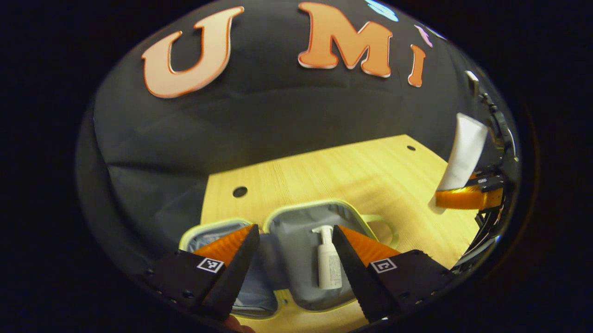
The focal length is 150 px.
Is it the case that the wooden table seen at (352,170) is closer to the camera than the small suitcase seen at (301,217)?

No

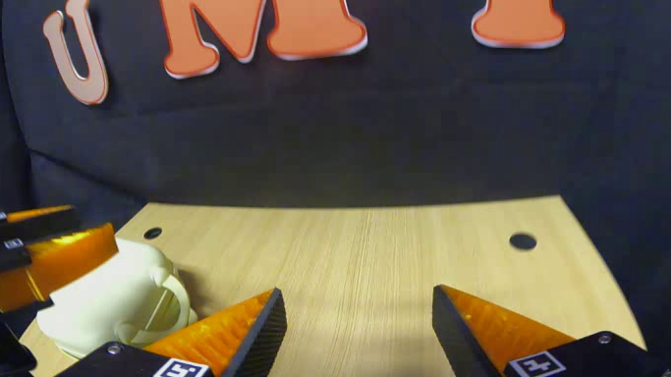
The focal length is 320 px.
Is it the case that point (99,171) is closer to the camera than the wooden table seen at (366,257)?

No

